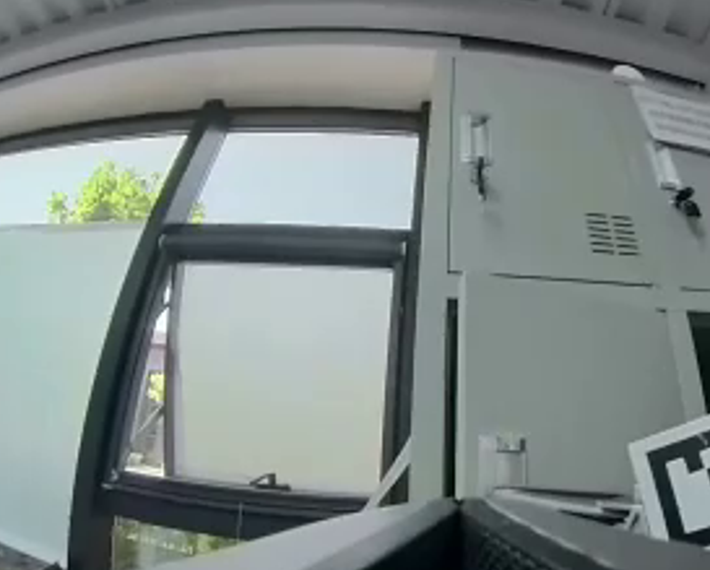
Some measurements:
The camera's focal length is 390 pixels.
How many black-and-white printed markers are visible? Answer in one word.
One
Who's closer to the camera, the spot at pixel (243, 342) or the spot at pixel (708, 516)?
spot at pixel (708, 516)
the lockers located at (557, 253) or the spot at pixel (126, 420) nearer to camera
lockers located at (557, 253)
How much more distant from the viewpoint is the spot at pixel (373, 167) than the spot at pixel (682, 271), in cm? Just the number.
124.0
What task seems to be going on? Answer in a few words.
Unclear; no manipulation visible.
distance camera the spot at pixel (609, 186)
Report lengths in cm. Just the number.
44.5
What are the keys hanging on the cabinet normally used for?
They are used to lock and unlock the cabinet doors.
